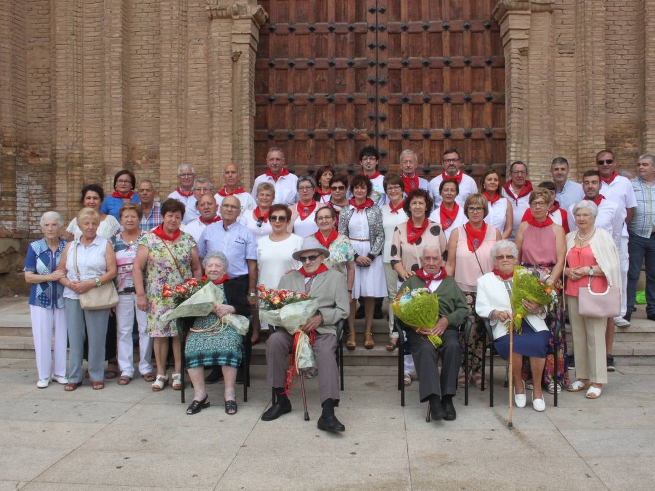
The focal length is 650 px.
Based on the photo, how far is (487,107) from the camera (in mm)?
9785

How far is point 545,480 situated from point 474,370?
210cm

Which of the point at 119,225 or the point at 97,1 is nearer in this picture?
the point at 119,225

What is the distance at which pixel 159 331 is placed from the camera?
578 cm

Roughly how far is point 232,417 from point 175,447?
0.74 m

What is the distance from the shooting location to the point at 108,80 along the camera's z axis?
32.2 ft

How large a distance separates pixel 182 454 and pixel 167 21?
7.38 meters

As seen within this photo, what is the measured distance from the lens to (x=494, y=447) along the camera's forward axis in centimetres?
429

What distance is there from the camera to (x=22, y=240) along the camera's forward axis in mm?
10084

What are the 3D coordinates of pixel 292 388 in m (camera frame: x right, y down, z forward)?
(-0.32, 1.28, 5.82)

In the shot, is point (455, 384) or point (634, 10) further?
point (634, 10)

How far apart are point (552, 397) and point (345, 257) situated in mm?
2148

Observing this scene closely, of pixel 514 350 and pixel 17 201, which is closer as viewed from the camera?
pixel 514 350

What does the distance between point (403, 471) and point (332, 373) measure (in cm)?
118

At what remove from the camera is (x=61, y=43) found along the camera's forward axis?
32.5 feet

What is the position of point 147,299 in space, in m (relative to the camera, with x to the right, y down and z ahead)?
(-1.65, 0.49, 5.95)

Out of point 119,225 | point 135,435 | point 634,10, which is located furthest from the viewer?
point 634,10

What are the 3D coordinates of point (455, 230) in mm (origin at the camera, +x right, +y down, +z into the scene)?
(1177, -138, 5909)

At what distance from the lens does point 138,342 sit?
6728 mm

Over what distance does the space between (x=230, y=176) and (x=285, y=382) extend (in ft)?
9.29

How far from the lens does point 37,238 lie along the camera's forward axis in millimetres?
10078

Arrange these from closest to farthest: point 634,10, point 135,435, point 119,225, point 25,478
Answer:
point 25,478 < point 135,435 < point 119,225 < point 634,10

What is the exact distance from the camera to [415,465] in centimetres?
401
